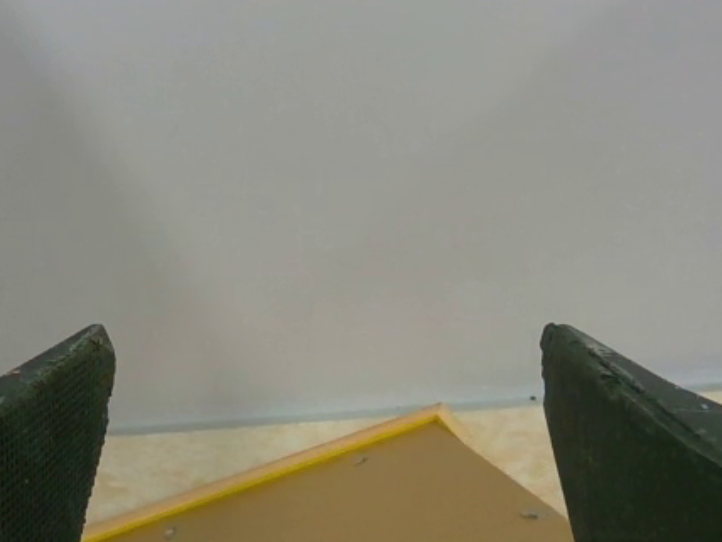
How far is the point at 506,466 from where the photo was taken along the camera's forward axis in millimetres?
743

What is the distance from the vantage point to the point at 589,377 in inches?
4.82

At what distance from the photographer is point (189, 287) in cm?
73.3

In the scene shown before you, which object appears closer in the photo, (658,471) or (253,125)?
(658,471)

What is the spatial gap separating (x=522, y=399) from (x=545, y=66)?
37.4 centimetres

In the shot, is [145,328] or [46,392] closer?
[46,392]

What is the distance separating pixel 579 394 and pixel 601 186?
0.646 meters

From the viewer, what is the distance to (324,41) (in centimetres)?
62.9

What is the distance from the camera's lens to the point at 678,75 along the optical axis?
68.3cm

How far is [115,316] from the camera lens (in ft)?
2.425

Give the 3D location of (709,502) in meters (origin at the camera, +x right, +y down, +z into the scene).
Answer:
(0.040, 0.026, 0.086)

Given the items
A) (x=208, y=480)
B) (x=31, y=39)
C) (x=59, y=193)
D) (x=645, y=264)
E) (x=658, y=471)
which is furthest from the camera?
(x=645, y=264)

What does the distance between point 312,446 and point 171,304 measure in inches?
8.19

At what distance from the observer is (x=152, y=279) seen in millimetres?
724

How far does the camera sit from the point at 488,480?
72.2 centimetres

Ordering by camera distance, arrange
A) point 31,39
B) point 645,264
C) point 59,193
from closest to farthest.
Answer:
point 31,39 → point 59,193 → point 645,264

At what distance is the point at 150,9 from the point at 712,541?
0.610m

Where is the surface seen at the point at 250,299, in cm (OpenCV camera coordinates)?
(-11.5, 2.9, 74.9)

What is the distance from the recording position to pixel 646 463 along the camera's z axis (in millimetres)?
102

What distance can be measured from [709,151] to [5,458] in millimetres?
754

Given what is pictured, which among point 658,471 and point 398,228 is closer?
point 658,471

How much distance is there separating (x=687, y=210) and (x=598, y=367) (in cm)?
70.6

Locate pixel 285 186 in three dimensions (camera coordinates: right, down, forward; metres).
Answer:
(-0.073, -0.081, 0.693)
